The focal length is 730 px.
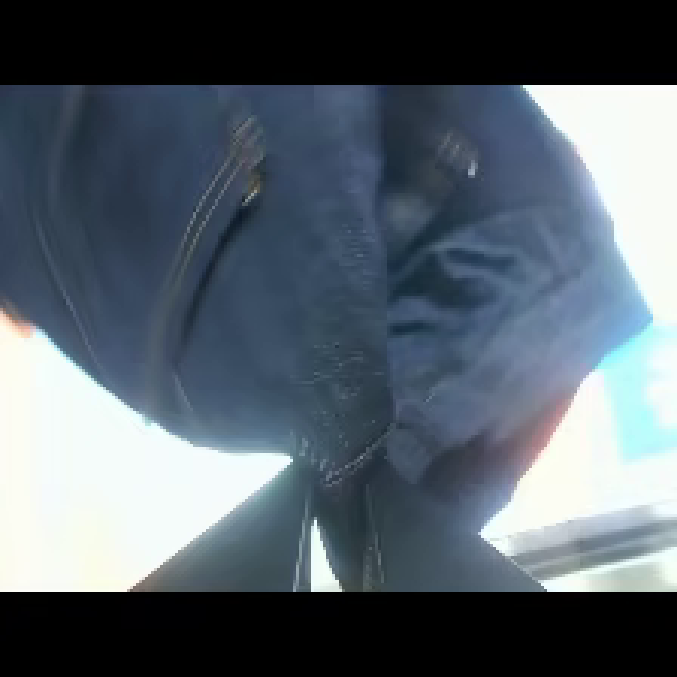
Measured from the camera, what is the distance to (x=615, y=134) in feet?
1.225

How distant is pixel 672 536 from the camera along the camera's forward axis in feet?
1.346

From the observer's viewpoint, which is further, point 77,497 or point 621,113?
point 77,497

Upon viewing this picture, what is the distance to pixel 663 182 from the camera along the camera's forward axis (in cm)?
37.3

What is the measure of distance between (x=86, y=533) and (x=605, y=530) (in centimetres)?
32.3

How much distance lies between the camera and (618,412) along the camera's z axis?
1.327ft

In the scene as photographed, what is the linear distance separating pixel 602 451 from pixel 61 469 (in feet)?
1.088

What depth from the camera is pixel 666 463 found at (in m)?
0.404

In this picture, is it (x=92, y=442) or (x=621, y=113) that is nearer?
(x=621, y=113)

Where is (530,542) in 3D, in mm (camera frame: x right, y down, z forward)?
(127, 113, 429)

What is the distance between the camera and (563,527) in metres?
0.423

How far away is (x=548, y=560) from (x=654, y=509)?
6.6cm

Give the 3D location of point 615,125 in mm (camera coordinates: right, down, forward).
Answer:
(153, -116, 372)

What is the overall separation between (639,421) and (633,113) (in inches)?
6.49

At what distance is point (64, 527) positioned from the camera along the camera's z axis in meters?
0.477

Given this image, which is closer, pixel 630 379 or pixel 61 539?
pixel 630 379

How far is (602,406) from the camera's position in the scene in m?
0.406

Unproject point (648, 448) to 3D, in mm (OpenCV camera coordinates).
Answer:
(185, 55, 405)

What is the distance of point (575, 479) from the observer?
41.7 centimetres

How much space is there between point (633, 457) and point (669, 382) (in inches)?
1.85

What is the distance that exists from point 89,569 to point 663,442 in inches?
14.32
